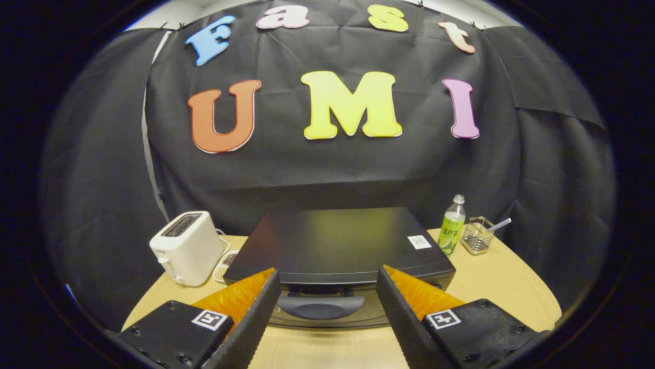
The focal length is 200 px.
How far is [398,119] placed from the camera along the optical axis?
2.069 ft

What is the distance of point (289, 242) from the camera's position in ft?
0.952

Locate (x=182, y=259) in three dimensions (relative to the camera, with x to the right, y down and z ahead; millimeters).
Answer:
(-335, 188, 317)

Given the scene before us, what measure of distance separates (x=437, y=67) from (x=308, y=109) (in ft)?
1.959

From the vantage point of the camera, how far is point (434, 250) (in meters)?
0.240

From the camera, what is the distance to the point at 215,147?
625 millimetres

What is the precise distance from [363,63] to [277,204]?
0.680 metres

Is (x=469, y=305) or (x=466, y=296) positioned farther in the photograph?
(x=466, y=296)

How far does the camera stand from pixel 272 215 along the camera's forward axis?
38.3cm

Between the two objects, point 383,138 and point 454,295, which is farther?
point 383,138

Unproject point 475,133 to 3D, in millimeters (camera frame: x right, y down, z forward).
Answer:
(628, -261, 625)

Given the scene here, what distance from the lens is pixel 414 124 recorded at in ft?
2.072

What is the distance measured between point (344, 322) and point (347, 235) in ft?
0.582

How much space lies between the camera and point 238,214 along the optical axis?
0.682m

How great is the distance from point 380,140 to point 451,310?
25.47 inches

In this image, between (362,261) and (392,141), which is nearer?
(362,261)

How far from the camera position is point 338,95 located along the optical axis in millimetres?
612
